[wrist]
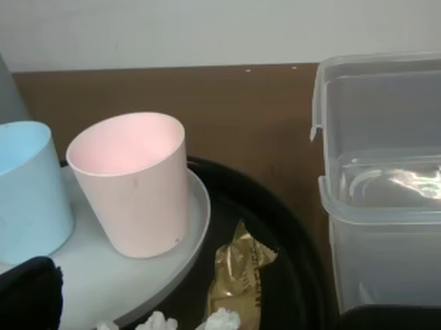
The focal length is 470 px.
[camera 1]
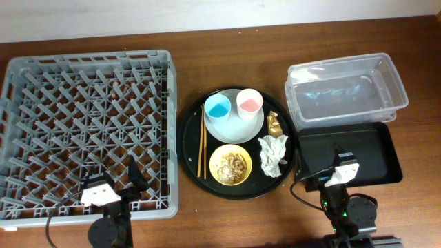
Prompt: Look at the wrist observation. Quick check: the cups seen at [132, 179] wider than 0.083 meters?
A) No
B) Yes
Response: A) No

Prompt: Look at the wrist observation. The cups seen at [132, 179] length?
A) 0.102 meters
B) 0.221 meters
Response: A) 0.102 meters

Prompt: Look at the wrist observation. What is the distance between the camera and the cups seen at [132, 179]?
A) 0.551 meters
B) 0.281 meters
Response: B) 0.281 meters

